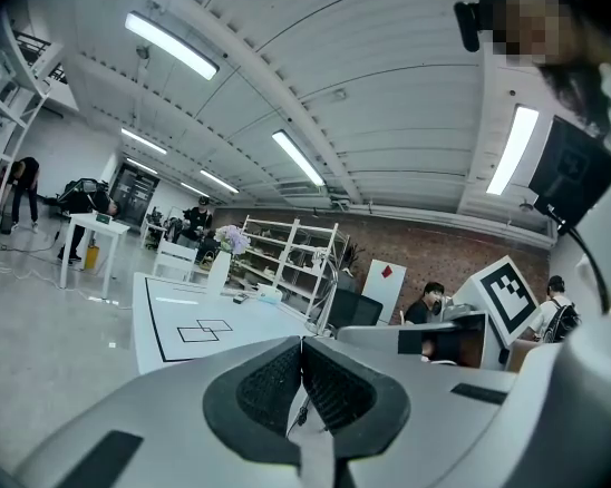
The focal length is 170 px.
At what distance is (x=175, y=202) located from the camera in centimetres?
475.6

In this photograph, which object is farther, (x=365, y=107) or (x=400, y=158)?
(x=400, y=158)

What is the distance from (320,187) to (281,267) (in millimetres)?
1859

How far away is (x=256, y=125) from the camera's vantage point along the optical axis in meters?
2.34

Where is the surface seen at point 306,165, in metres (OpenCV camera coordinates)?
(0.014, -1.195, 2.436)

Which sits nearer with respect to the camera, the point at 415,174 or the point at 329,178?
the point at 415,174

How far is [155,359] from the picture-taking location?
7.93 inches

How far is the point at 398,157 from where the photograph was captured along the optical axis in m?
2.12

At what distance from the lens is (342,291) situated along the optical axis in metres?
1.48

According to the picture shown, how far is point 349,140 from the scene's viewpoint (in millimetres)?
2173

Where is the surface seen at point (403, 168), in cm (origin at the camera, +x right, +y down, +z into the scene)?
(149.8, -116.6, 229.4)

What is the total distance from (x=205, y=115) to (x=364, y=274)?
406.9 centimetres

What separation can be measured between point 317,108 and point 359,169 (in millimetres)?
1302

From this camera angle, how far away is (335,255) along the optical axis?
10.411ft

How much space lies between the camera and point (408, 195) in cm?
284.7

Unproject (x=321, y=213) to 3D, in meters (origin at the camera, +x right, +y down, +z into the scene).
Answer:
(0.394, -0.748, 4.057)

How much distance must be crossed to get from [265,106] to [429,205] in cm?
326.4

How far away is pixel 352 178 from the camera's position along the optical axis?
113.70 inches

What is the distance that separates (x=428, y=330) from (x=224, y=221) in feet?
20.97

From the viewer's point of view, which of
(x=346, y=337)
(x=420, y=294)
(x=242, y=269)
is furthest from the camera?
(x=242, y=269)

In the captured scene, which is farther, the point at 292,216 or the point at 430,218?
the point at 292,216

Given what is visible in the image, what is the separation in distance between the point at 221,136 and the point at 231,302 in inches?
136.88

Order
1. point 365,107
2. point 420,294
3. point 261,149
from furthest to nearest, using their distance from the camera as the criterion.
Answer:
point 261,149 > point 420,294 > point 365,107
